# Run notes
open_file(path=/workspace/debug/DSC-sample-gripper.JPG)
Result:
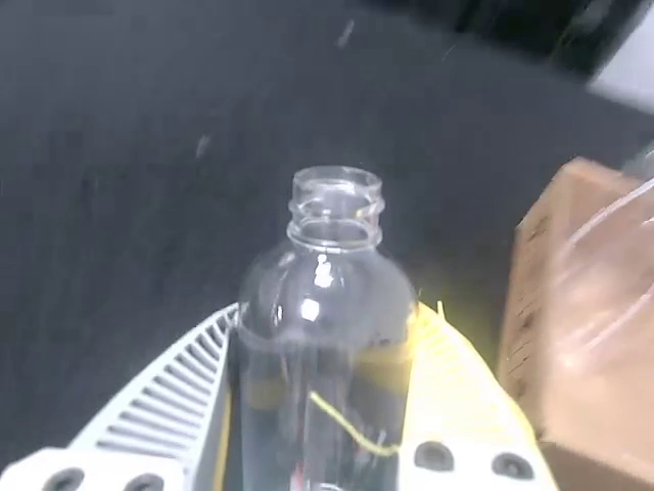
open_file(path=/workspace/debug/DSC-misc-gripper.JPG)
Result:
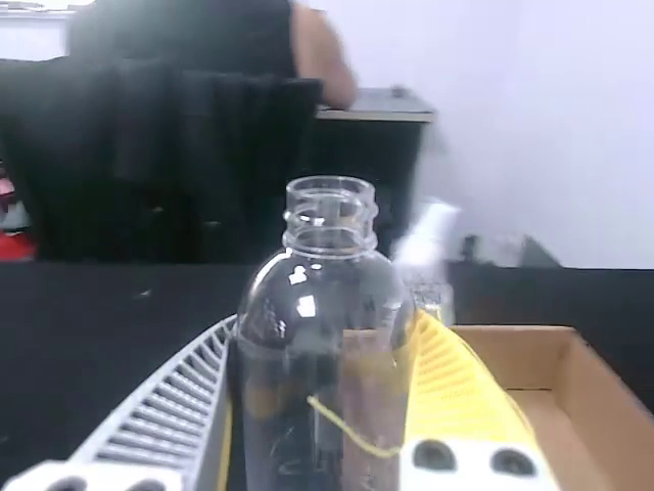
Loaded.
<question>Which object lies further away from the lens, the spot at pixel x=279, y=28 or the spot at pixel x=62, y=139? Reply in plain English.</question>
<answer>The spot at pixel x=279, y=28 is more distant.</answer>
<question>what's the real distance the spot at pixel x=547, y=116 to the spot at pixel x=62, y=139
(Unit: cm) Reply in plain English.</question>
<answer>119.3 centimetres or so.</answer>
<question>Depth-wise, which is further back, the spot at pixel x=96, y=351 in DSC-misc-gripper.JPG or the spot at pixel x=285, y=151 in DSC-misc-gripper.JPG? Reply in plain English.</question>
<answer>The spot at pixel x=285, y=151 in DSC-misc-gripper.JPG, by depth.</answer>
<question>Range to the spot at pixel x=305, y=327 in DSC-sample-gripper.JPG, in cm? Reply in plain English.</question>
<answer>Its depth is about 9.7 centimetres.</answer>
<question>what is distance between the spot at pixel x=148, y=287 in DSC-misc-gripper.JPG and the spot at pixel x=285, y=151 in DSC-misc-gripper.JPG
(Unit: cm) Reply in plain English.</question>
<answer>27.5 centimetres or so.</answer>
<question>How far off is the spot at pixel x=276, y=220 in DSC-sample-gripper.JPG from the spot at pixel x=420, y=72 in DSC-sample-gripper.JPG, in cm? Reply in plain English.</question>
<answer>Roughly 19.1 centimetres.</answer>
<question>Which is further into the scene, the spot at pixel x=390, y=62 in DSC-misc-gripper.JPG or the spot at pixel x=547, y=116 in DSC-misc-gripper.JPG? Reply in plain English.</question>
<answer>The spot at pixel x=390, y=62 in DSC-misc-gripper.JPG.</answer>
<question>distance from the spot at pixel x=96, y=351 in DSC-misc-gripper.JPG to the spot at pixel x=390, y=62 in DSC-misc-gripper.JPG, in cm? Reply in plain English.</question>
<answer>approx 155.9 centimetres</answer>
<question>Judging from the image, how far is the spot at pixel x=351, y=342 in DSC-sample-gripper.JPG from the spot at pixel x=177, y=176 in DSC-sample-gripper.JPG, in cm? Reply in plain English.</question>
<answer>Somewhere around 20.6 centimetres.</answer>
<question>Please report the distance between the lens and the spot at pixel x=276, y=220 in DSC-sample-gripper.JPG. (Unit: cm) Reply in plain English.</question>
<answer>I'd say 26.7 centimetres.</answer>
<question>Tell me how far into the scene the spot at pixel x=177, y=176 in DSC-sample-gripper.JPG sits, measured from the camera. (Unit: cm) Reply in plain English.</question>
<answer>27.4 centimetres.</answer>
